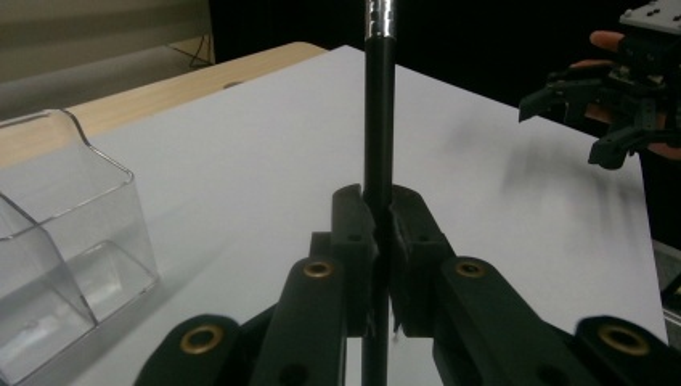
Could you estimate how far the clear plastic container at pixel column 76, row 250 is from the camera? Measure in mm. 164
